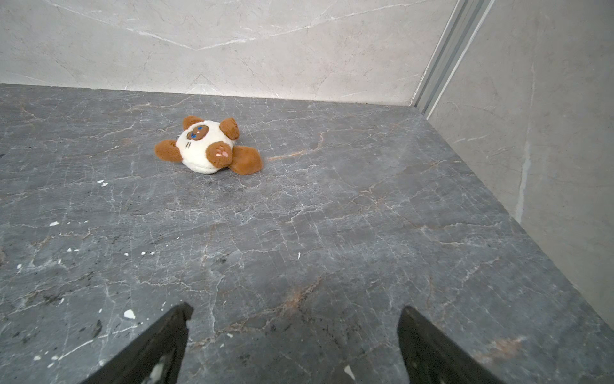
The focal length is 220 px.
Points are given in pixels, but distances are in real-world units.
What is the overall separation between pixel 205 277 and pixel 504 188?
15.56 inches

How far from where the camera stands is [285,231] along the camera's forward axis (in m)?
0.209

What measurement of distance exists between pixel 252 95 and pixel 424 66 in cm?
32.7

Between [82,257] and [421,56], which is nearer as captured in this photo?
[82,257]

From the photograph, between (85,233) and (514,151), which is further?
(514,151)

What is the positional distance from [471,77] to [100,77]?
2.026ft

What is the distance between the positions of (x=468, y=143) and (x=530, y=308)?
252 mm

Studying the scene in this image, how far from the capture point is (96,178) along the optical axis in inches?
9.19

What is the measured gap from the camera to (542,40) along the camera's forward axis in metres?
0.264

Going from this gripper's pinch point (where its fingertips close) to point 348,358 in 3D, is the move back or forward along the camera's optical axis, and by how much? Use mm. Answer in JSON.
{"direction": "forward", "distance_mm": 54}

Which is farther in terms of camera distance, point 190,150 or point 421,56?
point 421,56

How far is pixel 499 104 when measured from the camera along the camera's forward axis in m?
0.309

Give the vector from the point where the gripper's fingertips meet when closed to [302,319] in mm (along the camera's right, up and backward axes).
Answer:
(5, -40, -67)

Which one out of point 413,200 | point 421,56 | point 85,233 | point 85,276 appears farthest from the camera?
point 421,56

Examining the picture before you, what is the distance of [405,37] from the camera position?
1.224 feet

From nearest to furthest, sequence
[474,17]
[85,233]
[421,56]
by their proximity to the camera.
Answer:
[85,233] < [474,17] < [421,56]

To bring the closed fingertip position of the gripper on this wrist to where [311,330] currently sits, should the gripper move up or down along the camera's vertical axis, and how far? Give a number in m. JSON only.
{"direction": "down", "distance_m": 0.045}

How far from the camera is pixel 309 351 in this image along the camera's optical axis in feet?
0.488

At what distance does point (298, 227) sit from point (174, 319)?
0.459ft

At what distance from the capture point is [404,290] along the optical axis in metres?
0.182

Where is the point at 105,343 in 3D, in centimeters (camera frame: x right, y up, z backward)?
(-12.6, -9.5, -14.1)

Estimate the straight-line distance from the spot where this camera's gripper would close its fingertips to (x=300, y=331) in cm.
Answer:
7.6

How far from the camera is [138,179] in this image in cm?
23.7

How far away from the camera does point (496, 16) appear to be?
0.312 metres

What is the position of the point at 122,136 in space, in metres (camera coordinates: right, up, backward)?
(-0.231, 0.066, -0.285)

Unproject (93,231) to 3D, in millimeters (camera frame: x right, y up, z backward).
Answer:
(-182, -35, -192)

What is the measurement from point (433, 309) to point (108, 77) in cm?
54.8
